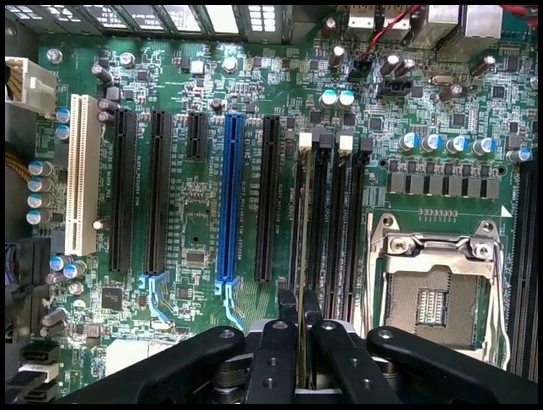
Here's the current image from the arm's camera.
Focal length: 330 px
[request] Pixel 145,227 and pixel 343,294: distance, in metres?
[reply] 0.117
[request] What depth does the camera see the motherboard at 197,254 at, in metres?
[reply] 0.186
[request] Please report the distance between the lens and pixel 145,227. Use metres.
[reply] 0.184
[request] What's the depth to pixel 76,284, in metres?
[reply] 0.186
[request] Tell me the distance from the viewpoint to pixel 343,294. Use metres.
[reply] 0.183
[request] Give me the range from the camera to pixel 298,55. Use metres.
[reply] 0.182
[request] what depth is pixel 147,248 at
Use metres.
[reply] 0.179
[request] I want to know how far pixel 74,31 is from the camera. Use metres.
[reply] 0.181
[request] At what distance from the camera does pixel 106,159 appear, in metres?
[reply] 0.185
